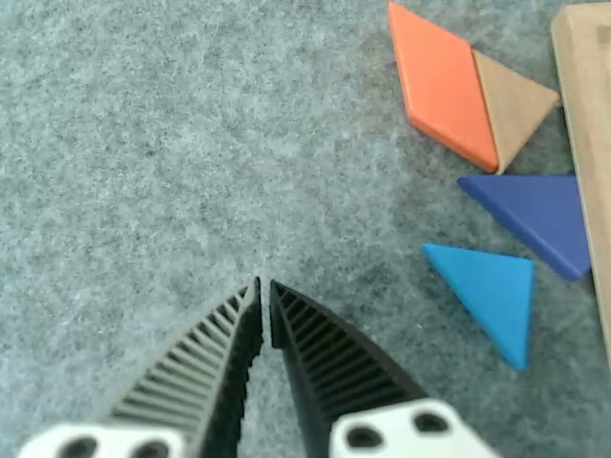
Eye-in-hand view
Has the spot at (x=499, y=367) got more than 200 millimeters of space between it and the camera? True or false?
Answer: False
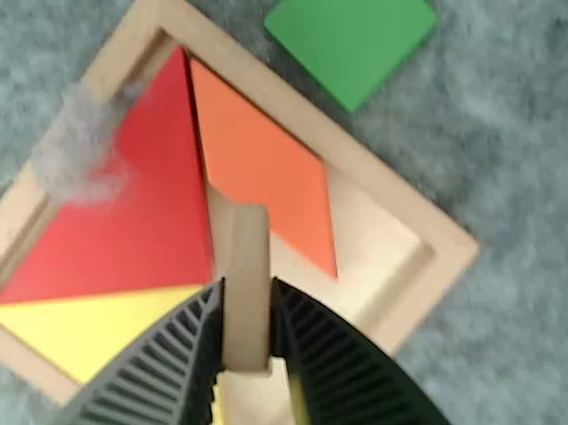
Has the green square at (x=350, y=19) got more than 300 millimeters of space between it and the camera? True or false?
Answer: False
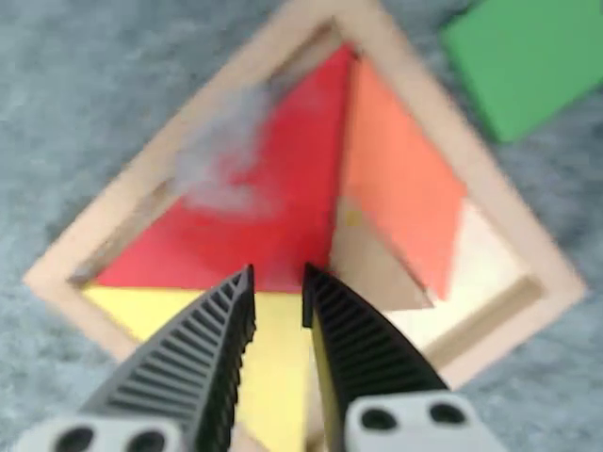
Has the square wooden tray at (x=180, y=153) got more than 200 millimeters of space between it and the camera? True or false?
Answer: False
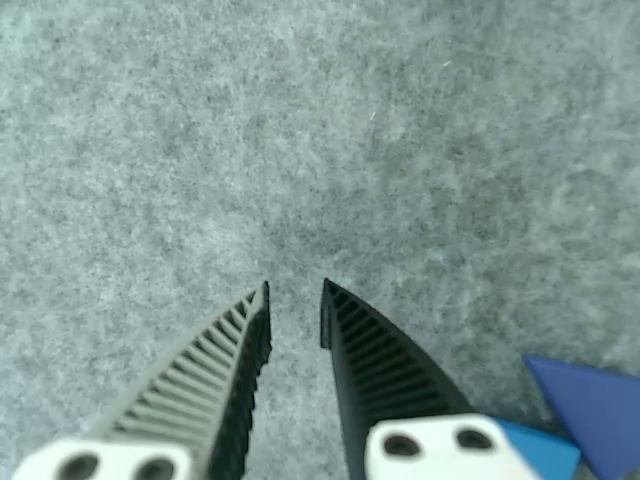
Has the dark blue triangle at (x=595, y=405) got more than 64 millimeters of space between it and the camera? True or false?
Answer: True
